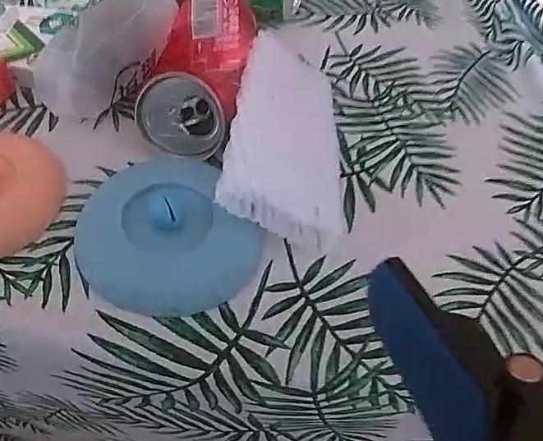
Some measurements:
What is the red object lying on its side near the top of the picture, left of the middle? It is a drink can.
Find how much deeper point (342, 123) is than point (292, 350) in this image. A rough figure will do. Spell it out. ten centimetres
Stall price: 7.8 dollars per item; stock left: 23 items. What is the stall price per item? 7.8 dollars
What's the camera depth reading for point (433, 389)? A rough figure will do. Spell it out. ten centimetres
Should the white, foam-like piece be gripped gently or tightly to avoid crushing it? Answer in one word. Gently
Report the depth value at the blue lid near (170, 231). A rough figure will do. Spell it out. twenty-five centimetres
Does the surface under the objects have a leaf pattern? Yes, the surface is printed with green leaves.
